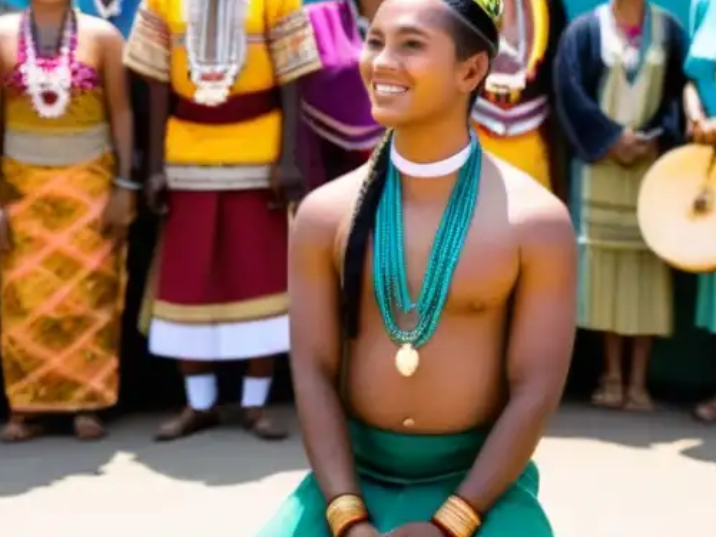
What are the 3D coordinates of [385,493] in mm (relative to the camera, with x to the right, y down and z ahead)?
(73, 567, 3590)

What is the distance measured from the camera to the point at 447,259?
3431 mm

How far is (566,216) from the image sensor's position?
3.51 meters

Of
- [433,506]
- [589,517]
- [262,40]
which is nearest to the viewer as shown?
[433,506]

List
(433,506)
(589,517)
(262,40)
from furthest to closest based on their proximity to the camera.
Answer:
(262,40) → (589,517) → (433,506)

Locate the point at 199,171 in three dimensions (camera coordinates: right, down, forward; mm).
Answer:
(-646, -401, 5829)

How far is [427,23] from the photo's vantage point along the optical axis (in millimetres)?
3428

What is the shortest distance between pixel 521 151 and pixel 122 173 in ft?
5.54

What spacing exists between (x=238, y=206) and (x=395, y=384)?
2460 mm

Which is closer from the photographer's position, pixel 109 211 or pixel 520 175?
pixel 520 175

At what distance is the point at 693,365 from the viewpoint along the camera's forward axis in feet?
22.4

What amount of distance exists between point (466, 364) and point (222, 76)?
2566 mm

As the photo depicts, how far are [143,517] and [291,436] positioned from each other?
1.15m

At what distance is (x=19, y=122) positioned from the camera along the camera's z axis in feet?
19.2

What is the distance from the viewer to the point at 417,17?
3434 mm

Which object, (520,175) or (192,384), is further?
(192,384)

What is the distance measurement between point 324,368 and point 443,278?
15.4 inches

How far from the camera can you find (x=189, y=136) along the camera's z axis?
5833 mm

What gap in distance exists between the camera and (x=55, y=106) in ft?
18.9

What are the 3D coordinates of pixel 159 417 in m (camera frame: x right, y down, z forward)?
(-0.86, 0.65, 6.29)

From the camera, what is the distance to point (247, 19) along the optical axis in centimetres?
570

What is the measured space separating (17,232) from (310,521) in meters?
2.79
